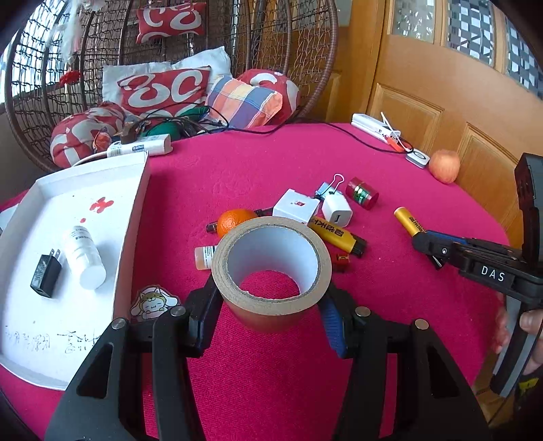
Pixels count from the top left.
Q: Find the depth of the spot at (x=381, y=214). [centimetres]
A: 26.0 centimeters
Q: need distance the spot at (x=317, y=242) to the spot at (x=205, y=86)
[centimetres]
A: 85.5 centimeters
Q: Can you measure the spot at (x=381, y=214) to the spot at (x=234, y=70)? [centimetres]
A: 87.2 centimeters
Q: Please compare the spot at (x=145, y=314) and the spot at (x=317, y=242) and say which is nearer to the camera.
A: The spot at (x=317, y=242)
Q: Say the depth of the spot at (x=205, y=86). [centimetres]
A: 68.5 centimeters
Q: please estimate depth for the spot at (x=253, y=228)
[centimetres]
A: 9.7 centimeters
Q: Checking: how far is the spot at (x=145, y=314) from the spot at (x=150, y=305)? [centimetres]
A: 0.9 centimeters
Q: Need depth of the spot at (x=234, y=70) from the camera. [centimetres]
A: 74.0 centimeters
